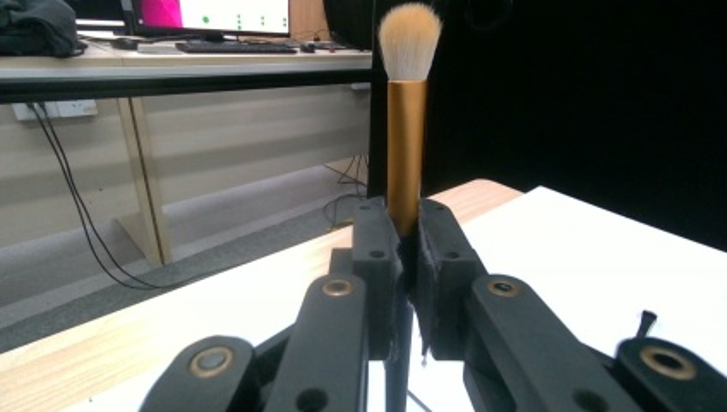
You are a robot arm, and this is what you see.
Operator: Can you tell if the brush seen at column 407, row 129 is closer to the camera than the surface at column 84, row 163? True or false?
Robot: true
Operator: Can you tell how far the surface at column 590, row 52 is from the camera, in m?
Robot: 1.064 meters
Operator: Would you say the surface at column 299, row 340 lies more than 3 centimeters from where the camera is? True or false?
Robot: true
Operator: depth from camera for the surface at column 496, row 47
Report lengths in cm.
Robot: 129.0 centimeters
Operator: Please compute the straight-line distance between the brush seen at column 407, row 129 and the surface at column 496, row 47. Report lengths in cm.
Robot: 139.2 centimeters
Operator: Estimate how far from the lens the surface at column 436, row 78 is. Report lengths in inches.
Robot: 53.4 inches
